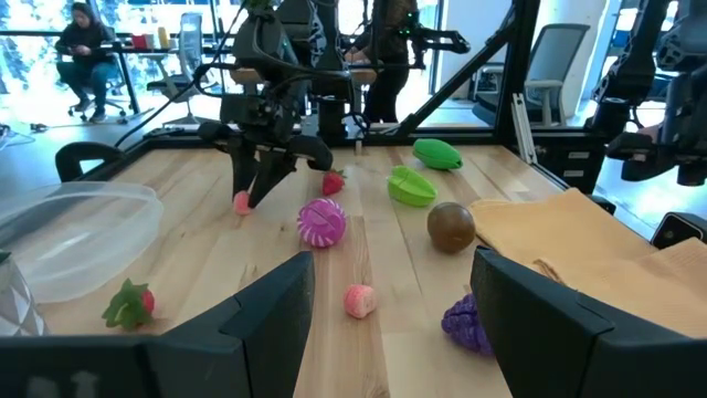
Is it wrong to say that the red toy strawberry located at (128, 313) sits right of the pink striped ball from the camera's point of view? Answer in JSON. Answer: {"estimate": "yes"}
If the image were rotated 90 degrees clockwise, would the red toy strawberry located at (128, 313) be below or above the pink striped ball? Answer in JSON. Answer: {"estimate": "above"}
If you swept your eyes up from the bottom edge of the picture, which of the red toy strawberry located at (128, 313) or the pink striped ball would you come to first? Answer in JSON. Answer: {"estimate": "the red toy strawberry"}
